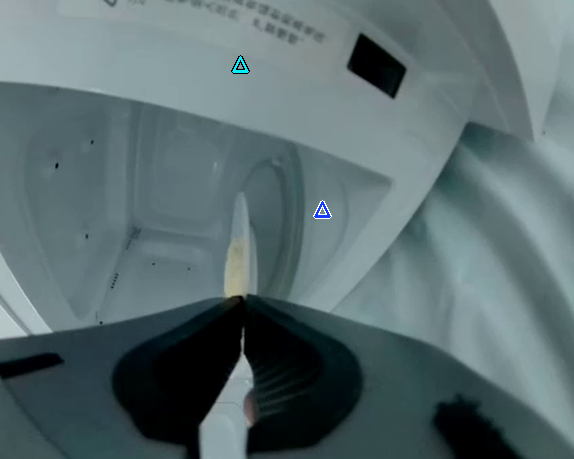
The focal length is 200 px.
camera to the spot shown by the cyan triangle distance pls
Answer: It's about 3.9cm away.
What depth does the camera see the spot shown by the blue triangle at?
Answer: That's 12.3cm.
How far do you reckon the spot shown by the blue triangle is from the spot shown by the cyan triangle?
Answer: I get 9.4cm.
